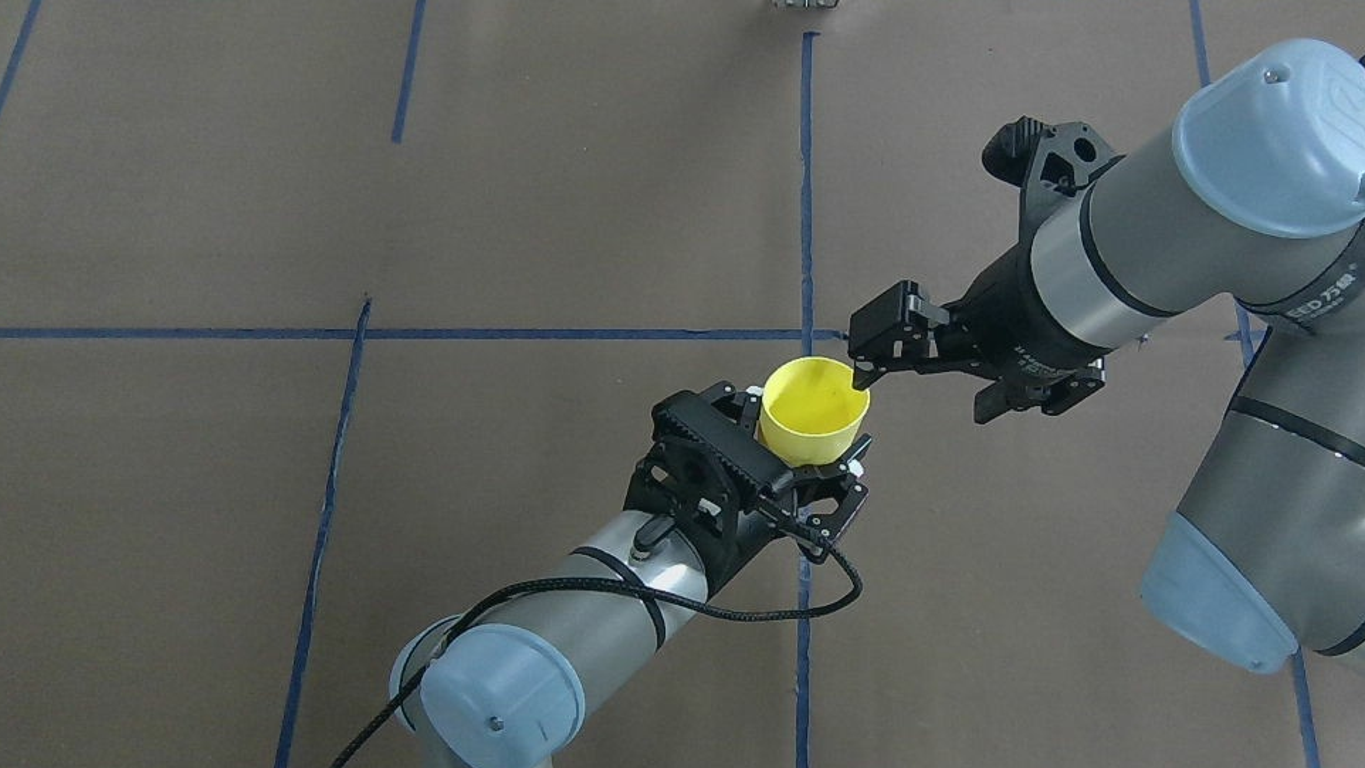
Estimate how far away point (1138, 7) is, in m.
1.035
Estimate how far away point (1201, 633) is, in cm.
44.9
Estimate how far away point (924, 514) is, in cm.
83.6
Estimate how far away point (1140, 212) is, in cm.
42.2
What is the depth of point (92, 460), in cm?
85.2
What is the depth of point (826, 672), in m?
0.792
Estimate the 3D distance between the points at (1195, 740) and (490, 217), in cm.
76.9
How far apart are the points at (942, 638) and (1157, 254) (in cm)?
44.4
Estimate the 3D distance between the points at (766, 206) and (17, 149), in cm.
72.5
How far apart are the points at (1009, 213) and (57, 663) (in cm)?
89.4
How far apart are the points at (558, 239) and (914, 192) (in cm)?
34.1
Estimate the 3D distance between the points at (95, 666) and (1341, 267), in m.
0.914
